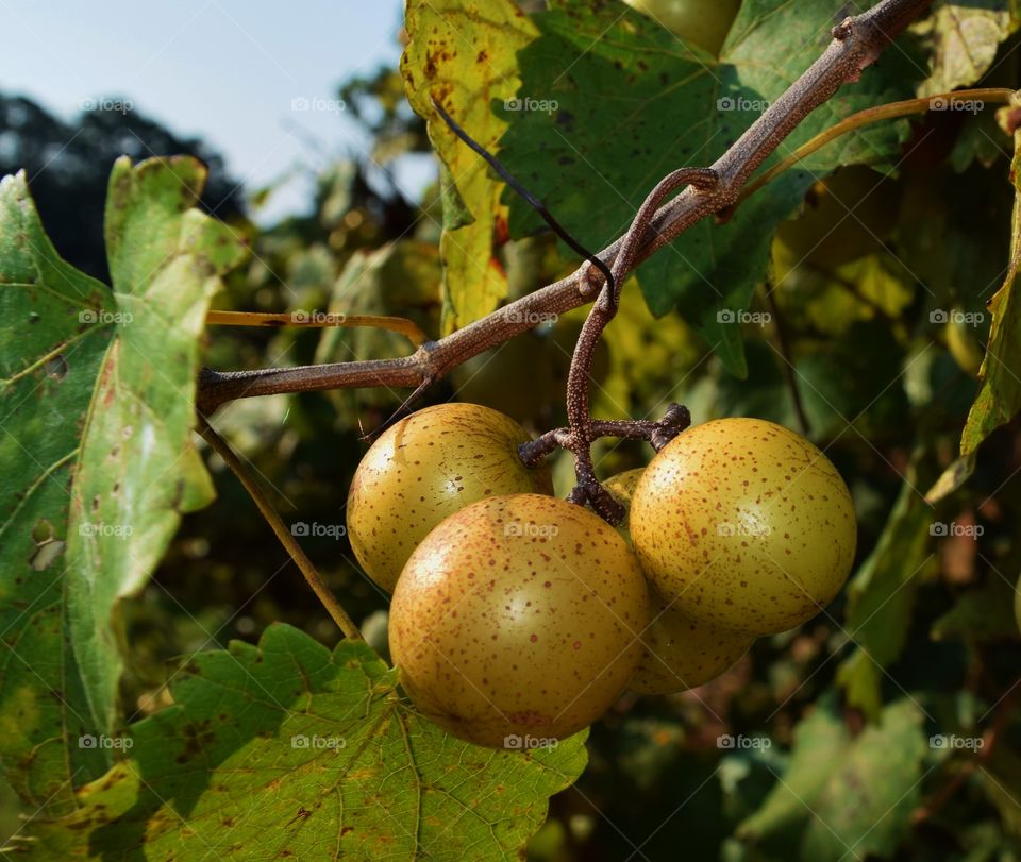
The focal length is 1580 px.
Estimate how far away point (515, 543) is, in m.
0.153
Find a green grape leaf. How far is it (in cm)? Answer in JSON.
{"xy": [886, 598], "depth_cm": 25.9}
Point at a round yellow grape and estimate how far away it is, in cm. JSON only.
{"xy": [517, 620], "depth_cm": 15.0}
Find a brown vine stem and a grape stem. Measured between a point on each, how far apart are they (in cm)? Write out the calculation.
Brown vine stem: pixel (281, 531), depth: about 16.8 cm
Grape stem: pixel (587, 350), depth: about 16.2 cm
Difference in the image plane: about 3.7 cm
Depth difference = 16.8 - 16.2 = 0.6 cm
Total distance = sqrt(difference in the image plane^2 + depth difference^2) = sqrt(3.7^2 + 0.6^2) = 3.7 cm
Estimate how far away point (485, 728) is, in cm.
15.4
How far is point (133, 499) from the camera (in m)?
0.140
